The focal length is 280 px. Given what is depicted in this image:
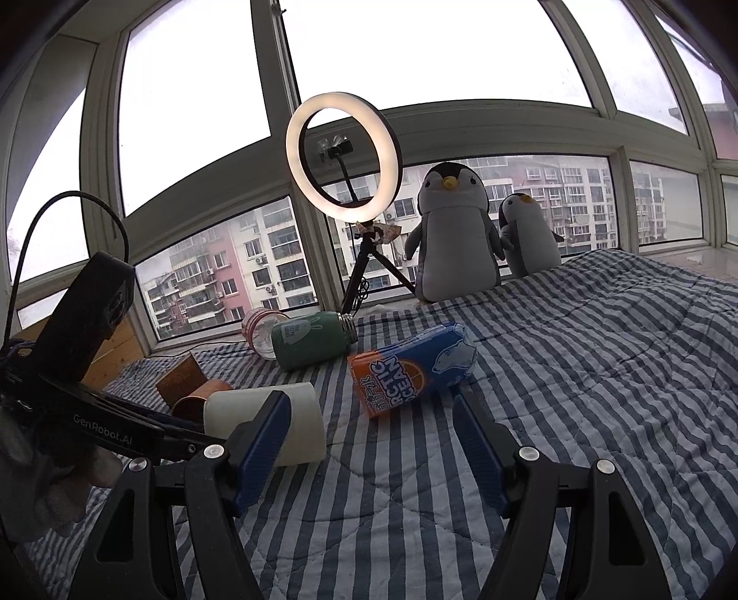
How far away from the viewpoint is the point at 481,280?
0.535 meters

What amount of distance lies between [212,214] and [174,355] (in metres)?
0.389

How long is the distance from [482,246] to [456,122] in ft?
0.962

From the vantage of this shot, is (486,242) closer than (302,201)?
Yes

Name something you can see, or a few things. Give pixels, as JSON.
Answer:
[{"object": "ring light", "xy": [344, 157]}]

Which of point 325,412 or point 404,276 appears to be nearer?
point 325,412

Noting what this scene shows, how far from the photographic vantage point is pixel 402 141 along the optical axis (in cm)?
52.4

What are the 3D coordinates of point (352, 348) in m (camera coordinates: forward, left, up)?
(0.452, 0.028, -0.045)

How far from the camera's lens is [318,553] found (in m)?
0.143

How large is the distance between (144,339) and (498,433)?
1.075m

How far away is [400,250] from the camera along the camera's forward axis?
0.615 metres

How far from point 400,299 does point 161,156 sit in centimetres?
82.5

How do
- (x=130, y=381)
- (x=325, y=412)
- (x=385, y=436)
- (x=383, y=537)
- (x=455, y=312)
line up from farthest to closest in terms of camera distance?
(x=130, y=381), (x=455, y=312), (x=325, y=412), (x=385, y=436), (x=383, y=537)

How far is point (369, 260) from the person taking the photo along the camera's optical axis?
609 millimetres

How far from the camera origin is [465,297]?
0.513 m

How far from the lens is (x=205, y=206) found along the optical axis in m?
0.596

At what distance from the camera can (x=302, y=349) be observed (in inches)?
16.03

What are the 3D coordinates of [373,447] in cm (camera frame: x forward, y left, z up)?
(23.9, -0.3, -11.4)
